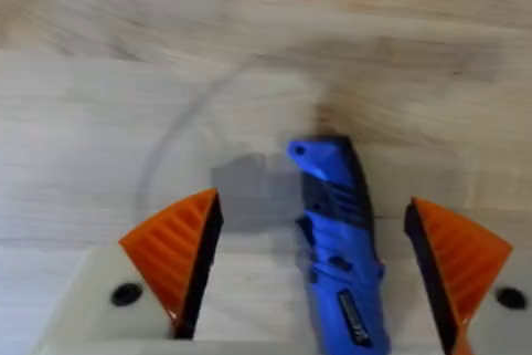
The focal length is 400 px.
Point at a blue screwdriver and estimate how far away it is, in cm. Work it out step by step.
Location: (337, 222)
Endpoints: (309, 272), (378, 259)
Size in the image = sqrt((378 - 309)^2 + (272 - 259)^2) = 70 px
Real size ≈ 5.0 cm
Distance from the camera = focal length * real size / size in the image = 400 * 5.0 / 70 = 28.6 cm
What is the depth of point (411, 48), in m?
0.290
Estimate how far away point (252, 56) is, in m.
0.279
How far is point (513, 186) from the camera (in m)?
0.322
